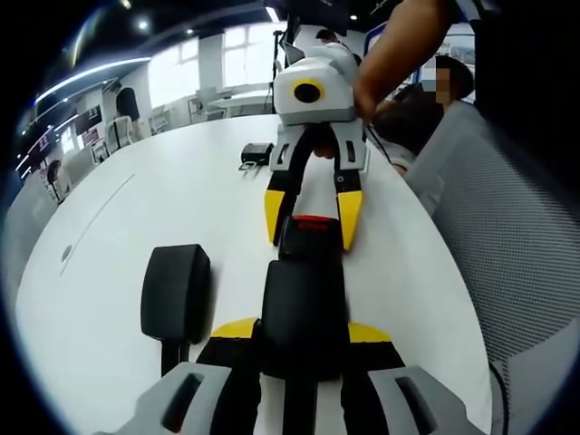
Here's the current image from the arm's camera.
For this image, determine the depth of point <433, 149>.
227 mm.

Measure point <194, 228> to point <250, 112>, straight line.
2472 mm.

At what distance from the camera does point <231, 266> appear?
157 mm.

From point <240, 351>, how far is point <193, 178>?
277 mm.

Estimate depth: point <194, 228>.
188 mm.

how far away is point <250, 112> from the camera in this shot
2072 mm.

